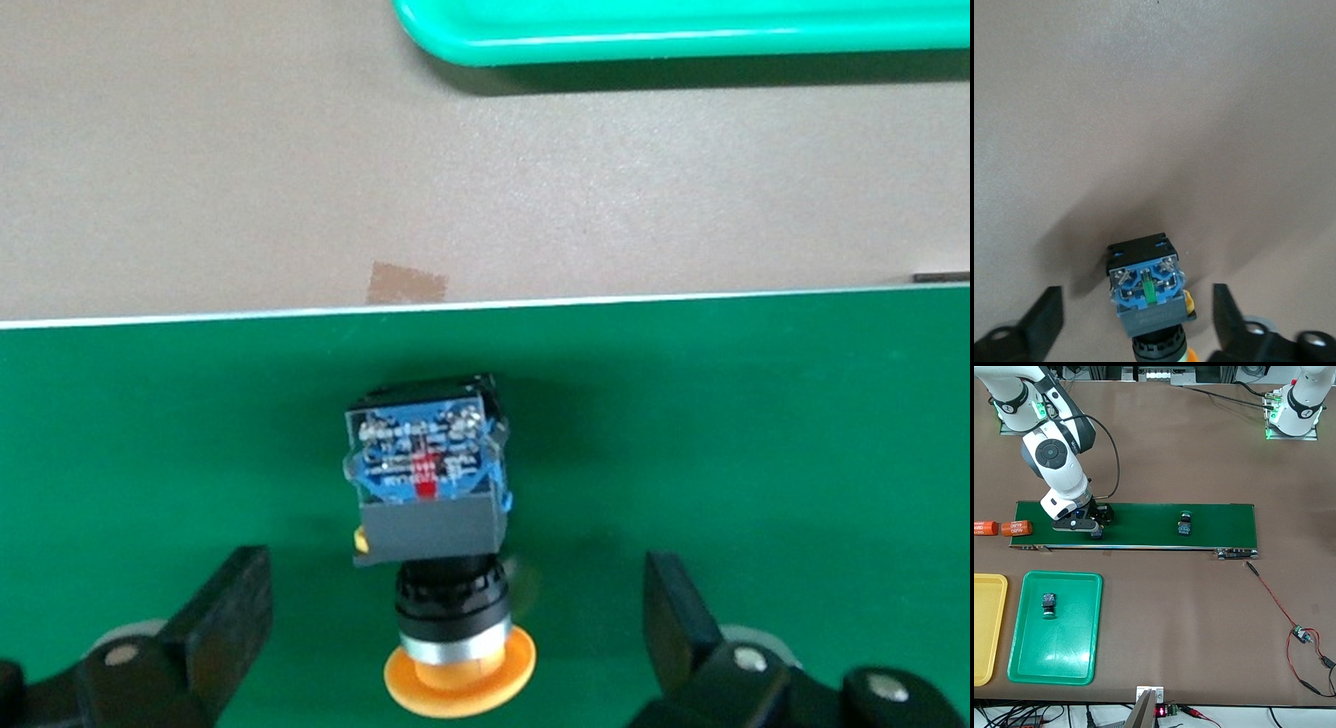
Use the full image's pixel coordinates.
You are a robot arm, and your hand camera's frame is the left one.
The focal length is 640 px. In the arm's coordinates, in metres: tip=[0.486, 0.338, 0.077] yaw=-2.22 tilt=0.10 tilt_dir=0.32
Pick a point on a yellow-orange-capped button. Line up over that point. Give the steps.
Yellow-orange-capped button: pixel (430, 491)
Going straight down, the gripper lands at: (462, 567)
Gap right in the picture ~ -0.005 m
Gap up in the picture ~ 0.025 m
Picture right, in the arm's axes = (cos(yaw), sin(yaw)) = (cos(-2.22), sin(-2.22)) = (-0.605, -0.797)
Picture up, in the arm's axes = (-sin(yaw), cos(yaw)) = (0.797, -0.605)
Move = gap right * picture right + gap up * picture up = -0.005 * (-0.605, -0.797) + 0.025 * (0.797, -0.605) = (0.023, -0.011) m
Goal = tip + move = (0.486, 0.338) + (0.023, -0.011) = (0.509, 0.327) m
Length of the move = sqrt(0.023**2 + (-0.011)**2) = 0.025 m
Lined up to begin with (within 0.02 m)? 0.025 >= 0.02, so no
